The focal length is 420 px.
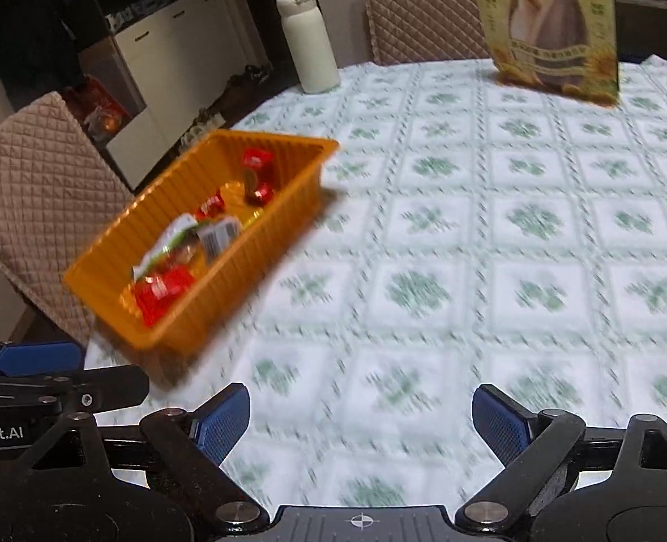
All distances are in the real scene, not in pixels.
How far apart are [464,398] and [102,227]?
1013mm

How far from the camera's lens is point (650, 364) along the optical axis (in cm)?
23.4

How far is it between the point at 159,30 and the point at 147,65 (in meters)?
0.264

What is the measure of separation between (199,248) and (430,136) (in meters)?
0.304

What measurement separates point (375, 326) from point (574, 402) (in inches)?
6.37

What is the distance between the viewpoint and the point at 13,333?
171.0 cm

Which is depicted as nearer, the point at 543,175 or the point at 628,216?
the point at 628,216

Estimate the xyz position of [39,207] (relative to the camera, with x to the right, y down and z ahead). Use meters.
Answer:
(-0.699, -0.158, 0.820)

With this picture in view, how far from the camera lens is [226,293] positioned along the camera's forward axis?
1.222ft

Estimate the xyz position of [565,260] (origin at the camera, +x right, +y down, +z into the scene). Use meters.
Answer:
(0.194, -0.011, 0.318)

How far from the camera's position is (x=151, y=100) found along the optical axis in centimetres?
215.5

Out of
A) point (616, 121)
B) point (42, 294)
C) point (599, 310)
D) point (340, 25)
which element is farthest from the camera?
point (340, 25)

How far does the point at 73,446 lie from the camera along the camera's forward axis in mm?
75

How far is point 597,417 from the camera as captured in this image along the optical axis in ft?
0.742

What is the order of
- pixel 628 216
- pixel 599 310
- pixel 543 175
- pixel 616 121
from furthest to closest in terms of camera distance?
pixel 616 121, pixel 543 175, pixel 628 216, pixel 599 310

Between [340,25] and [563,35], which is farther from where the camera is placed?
[340,25]

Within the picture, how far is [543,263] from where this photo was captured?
323 mm

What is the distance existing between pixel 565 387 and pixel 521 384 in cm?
3.2

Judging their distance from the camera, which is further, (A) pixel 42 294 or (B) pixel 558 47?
(A) pixel 42 294

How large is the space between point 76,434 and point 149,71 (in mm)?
2561

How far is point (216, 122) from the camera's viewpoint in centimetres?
251.9

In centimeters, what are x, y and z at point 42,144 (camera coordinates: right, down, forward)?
(-70.5, -31.0, 81.2)

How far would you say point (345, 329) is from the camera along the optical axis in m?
0.335
